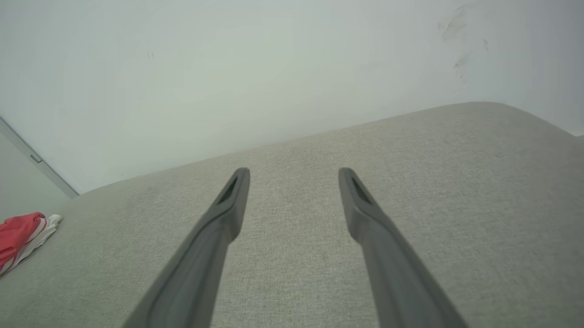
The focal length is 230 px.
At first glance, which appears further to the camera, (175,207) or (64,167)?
(64,167)

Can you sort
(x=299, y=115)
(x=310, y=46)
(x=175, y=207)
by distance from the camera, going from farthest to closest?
(x=299, y=115)
(x=310, y=46)
(x=175, y=207)

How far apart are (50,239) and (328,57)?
723 millimetres

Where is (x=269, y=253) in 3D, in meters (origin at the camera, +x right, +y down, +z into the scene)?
(-0.023, 0.102, 0.245)

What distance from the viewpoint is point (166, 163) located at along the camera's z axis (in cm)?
76.4

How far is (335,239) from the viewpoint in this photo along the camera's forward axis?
23.6 centimetres

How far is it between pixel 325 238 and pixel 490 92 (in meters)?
0.636

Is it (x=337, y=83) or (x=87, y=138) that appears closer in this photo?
(x=337, y=83)

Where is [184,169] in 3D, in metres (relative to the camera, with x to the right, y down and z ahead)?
(-0.245, 0.020, 0.512)

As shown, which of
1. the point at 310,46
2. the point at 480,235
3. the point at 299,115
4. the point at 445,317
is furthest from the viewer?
the point at 299,115

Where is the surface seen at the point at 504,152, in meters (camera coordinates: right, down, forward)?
(0.277, -0.010, 0.277)

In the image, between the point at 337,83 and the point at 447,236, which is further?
the point at 337,83

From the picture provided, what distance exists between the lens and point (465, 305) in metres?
0.163

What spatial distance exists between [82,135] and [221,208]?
940 millimetres

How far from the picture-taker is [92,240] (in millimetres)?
364

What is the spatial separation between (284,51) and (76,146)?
0.799 m

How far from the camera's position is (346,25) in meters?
0.507

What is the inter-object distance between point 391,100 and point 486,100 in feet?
0.819

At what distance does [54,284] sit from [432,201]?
1.721 feet

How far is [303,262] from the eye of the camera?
0.226 m

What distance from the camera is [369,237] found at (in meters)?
0.075

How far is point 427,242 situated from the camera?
8.22 inches

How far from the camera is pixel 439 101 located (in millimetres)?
585
